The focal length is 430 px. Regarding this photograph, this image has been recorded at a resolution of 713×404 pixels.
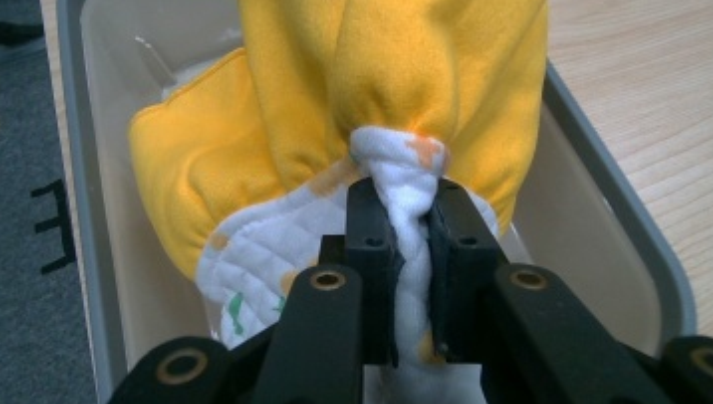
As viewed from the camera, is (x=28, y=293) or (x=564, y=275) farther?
(x=28, y=293)

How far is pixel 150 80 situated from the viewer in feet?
0.87

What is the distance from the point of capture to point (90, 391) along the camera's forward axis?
2.600 feet

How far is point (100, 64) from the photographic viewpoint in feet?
0.69

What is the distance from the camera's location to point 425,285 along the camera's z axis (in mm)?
89

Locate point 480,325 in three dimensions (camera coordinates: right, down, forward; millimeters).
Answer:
(23, 23, 80)

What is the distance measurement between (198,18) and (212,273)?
18.6 cm

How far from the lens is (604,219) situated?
0.554 ft

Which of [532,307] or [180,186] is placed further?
[180,186]

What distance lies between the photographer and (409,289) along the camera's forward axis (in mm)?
88

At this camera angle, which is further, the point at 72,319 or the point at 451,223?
the point at 72,319

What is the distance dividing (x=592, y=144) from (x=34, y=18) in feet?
4.55

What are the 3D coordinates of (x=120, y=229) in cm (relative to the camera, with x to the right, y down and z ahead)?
(-9.6, 1.1, 17.5)

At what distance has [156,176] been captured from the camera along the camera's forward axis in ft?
0.52

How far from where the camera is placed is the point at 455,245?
0.08 m

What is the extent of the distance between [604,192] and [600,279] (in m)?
0.04

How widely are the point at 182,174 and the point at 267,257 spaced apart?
0.156 feet
